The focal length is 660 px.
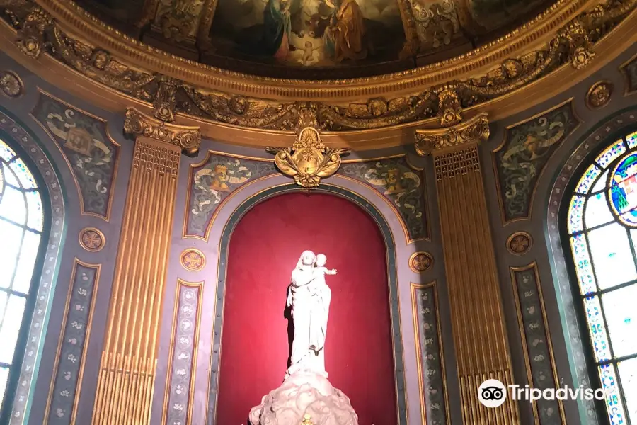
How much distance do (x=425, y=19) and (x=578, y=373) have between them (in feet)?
20.0

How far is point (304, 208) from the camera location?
33.7 feet

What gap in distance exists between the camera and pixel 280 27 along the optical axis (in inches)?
435

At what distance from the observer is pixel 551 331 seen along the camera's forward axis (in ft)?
26.4

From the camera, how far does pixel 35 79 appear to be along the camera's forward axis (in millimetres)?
8820

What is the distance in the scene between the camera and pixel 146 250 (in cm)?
878

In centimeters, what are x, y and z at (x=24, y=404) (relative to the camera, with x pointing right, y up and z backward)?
(-319, -208, -719)

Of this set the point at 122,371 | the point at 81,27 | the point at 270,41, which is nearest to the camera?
the point at 122,371

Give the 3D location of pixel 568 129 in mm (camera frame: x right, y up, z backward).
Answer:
(3421, 1128, -9055)

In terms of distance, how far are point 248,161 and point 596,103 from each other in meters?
5.06

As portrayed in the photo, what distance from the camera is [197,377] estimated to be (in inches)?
328

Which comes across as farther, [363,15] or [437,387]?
[363,15]

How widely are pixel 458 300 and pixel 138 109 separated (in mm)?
5284

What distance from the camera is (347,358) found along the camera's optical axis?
29.8 feet

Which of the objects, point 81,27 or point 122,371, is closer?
point 122,371

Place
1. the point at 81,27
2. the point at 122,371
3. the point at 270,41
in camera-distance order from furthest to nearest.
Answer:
the point at 270,41, the point at 81,27, the point at 122,371

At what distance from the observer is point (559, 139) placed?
9.10 meters

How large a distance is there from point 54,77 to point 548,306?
717cm

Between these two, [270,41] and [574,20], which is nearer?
[574,20]

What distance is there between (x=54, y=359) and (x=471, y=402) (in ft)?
16.2

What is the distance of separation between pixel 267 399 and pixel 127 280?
234 centimetres

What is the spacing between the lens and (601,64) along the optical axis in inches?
349

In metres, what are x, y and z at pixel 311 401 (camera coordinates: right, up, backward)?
(-0.08, -2.15, -7.51)
